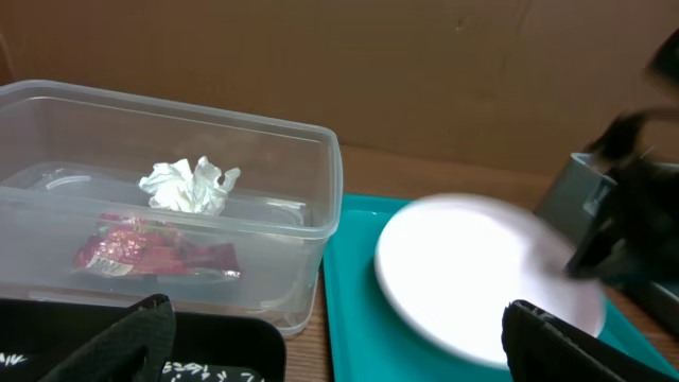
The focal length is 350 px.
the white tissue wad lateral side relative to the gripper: left
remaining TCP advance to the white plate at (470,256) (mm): 230
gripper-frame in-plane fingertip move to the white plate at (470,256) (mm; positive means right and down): (139, 151)
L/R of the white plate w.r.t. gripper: right
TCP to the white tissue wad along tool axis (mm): 222
